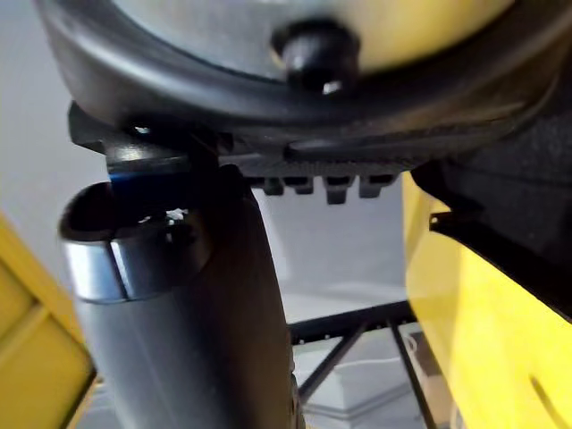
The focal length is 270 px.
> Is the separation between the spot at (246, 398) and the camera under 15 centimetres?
yes
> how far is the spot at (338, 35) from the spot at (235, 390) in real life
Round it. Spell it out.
eight centimetres
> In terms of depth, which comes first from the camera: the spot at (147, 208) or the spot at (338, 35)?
the spot at (338, 35)
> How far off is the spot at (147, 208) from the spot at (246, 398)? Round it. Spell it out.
five centimetres
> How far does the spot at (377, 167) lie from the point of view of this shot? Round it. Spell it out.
eight centimetres
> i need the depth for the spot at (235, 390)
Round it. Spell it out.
six centimetres
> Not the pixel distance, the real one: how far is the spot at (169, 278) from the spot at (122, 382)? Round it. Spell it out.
three centimetres
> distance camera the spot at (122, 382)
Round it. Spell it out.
six centimetres
